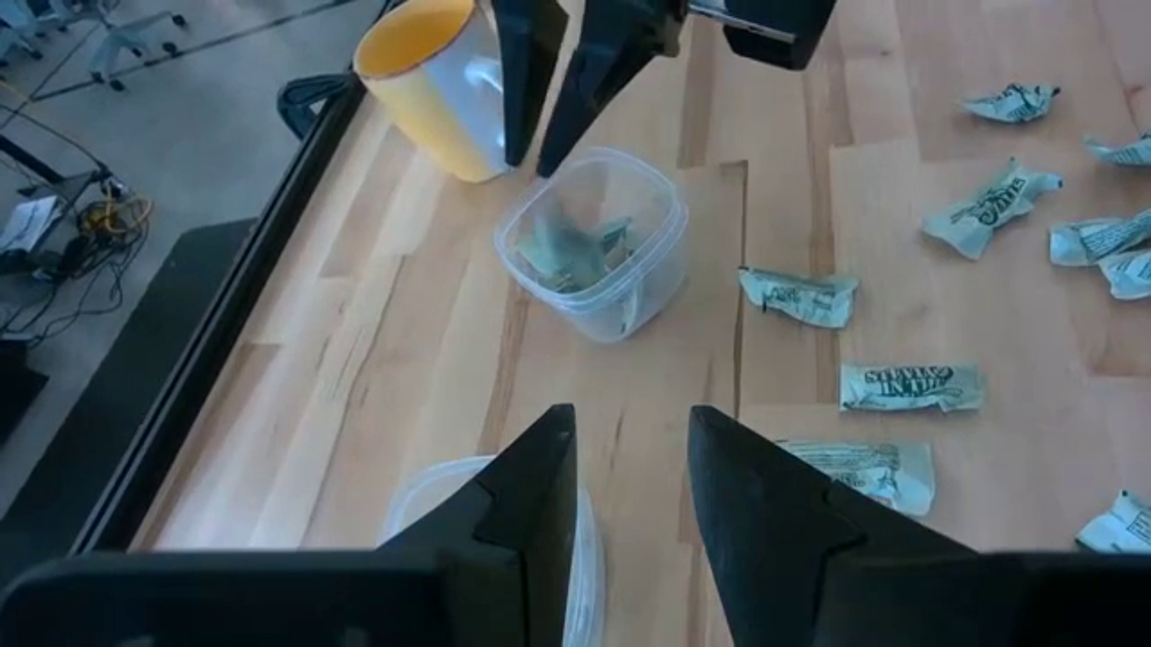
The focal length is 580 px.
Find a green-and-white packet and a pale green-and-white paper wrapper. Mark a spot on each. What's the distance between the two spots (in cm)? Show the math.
Green-and-white packet: at (813, 299), depth: about 26.8 cm
Pale green-and-white paper wrapper: at (876, 387), depth: about 23.5 cm
Offset across the image: about 3.9 cm
Depth offset = 26.8 - 23.5 = 3.3 cm
Straight-line distance = sqrt(offset across the image^2 + depth offset^2) = sqrt(3.9^2 + 3.3^2) = 5.1 cm
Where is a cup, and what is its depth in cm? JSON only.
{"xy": [425, 65], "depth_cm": 32.6}
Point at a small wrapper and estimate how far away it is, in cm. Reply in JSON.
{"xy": [1117, 532], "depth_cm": 19.0}
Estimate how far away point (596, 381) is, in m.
0.30
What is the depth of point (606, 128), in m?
0.40
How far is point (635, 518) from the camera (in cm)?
25.4
